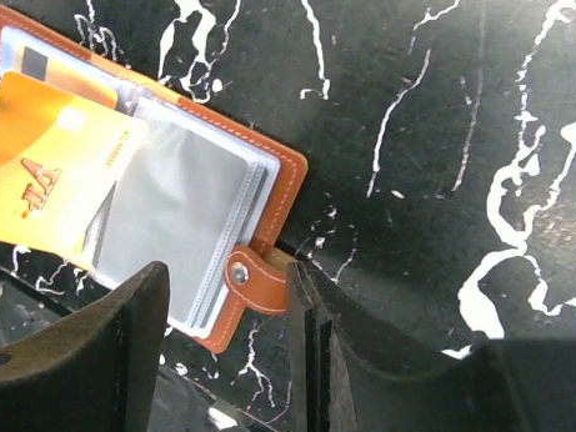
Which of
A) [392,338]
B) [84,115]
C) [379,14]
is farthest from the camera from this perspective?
[84,115]

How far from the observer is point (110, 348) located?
0.288ft

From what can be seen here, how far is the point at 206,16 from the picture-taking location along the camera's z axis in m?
0.181

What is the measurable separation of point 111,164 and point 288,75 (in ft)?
0.270

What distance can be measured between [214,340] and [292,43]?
13.3 cm

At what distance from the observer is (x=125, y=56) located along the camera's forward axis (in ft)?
0.646

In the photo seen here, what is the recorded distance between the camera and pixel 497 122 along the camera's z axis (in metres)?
0.162

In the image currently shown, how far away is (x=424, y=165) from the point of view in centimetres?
17.4

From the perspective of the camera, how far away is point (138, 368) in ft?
0.360

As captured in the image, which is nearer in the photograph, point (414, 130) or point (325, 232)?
point (414, 130)

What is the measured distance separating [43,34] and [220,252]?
0.121 metres

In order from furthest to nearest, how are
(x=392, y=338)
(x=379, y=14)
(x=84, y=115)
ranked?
(x=84, y=115) → (x=379, y=14) → (x=392, y=338)

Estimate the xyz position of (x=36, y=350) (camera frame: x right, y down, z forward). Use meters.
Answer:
(-0.041, 0.022, 0.077)

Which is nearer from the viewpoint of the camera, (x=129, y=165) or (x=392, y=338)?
(x=392, y=338)

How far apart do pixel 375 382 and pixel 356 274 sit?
0.135 m

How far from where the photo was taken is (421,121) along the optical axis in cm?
17.0

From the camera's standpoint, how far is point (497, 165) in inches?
6.56

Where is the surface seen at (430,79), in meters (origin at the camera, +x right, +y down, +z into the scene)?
(0.046, -0.045, 0.164)

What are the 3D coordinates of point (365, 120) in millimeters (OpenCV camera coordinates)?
(27, -34, 175)

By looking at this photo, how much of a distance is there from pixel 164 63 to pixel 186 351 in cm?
13.6

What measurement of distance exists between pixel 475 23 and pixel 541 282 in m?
0.090

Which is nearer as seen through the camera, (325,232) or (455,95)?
(455,95)

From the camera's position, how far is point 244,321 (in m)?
0.222
